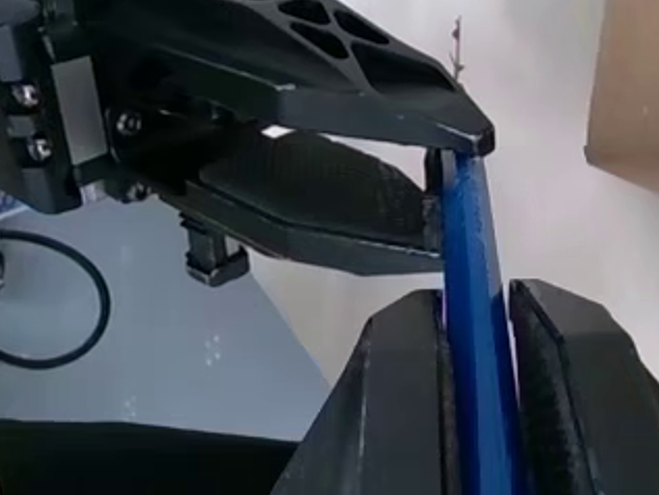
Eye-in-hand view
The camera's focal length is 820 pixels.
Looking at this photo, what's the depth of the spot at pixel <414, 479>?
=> Approx. 6 cm
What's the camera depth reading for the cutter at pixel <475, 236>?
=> Approx. 10 cm
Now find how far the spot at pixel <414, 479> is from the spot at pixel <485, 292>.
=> Approx. 3 cm
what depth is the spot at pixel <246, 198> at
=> Approx. 14 cm
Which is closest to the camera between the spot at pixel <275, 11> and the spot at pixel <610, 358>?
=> The spot at pixel <610, 358>
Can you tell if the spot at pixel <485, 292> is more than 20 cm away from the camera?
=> No
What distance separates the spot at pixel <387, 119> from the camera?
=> Approx. 12 cm
